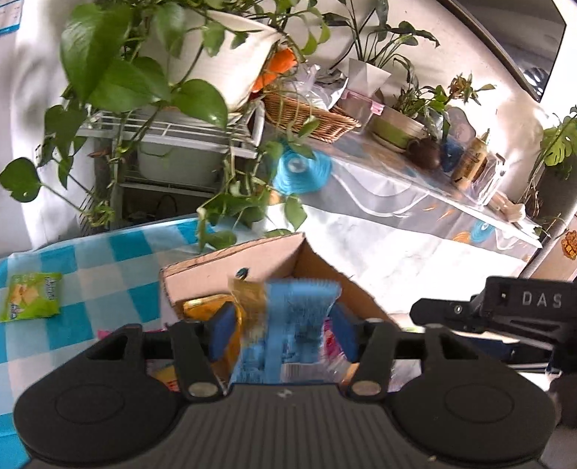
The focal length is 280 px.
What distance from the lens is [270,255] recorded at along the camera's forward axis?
0.317 meters

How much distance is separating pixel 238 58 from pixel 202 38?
7.7 centimetres

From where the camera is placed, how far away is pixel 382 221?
55.1 cm

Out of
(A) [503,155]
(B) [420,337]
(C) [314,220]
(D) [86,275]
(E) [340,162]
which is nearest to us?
(B) [420,337]

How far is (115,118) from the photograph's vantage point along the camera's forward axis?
270 millimetres

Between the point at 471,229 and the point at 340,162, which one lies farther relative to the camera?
the point at 471,229

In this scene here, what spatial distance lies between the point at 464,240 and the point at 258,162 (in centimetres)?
60.5

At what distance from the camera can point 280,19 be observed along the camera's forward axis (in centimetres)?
31.8

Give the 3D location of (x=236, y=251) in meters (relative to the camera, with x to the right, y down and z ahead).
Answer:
(-0.052, 0.016, 0.273)

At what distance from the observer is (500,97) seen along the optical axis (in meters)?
0.753

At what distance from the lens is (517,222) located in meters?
0.732

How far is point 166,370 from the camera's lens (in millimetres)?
216

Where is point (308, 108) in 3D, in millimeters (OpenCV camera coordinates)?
(35, -215, 438)

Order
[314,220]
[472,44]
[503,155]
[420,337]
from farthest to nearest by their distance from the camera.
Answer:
[503,155]
[472,44]
[314,220]
[420,337]

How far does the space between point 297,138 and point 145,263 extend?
27.7 centimetres

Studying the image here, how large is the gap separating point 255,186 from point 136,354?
0.347 m

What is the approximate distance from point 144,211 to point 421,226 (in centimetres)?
74.7

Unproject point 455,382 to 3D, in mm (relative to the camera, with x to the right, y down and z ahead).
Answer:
(44, 38, 55)

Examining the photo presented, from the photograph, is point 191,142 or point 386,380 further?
point 191,142

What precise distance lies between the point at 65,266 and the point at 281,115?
40.7cm

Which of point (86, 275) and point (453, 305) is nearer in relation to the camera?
point (453, 305)

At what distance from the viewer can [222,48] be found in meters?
0.250

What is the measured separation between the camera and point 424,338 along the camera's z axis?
81 mm
